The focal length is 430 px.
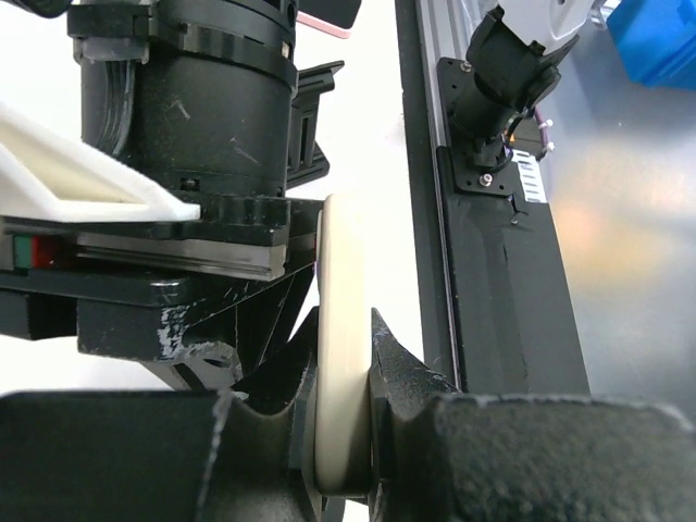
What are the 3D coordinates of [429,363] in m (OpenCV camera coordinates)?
(0.071, 0.087, 0.389)

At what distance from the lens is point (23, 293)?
8.4 cm

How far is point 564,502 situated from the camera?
29mm

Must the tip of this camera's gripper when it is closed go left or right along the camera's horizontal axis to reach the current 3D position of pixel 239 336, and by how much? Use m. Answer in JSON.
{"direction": "left", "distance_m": 0.038}

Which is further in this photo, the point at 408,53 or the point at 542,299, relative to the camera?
the point at 408,53

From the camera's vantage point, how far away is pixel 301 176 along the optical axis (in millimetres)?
421

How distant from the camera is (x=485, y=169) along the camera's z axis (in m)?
0.479

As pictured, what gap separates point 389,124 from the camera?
0.487m

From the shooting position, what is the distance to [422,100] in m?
0.517

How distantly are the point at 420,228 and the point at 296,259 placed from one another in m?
0.320

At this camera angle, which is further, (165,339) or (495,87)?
(495,87)

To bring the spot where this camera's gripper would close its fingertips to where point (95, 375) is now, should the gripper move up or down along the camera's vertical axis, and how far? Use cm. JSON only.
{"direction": "down", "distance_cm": 6.5}

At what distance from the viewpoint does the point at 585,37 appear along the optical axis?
0.647 m

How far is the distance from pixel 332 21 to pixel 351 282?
511 mm

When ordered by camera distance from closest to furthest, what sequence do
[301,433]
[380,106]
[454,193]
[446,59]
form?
[301,433] → [454,193] → [380,106] → [446,59]

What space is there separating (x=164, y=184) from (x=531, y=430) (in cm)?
9.3

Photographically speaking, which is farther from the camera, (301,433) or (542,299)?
(542,299)

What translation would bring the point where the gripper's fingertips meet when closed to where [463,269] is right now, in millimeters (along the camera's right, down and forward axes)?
(116, -16, 283)

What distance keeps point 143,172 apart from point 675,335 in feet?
1.831

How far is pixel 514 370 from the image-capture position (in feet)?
1.314

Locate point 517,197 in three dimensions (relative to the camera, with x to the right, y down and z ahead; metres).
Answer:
(0.188, -0.080, 0.479)

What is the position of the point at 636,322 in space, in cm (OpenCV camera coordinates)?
(31.2, 5.9, 46.0)

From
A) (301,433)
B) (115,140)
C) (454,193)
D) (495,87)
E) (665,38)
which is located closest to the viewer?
(301,433)

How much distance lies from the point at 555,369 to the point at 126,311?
41.7 cm

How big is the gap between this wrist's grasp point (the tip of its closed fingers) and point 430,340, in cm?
26.5

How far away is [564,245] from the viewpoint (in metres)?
0.478

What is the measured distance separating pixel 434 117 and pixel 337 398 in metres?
0.474
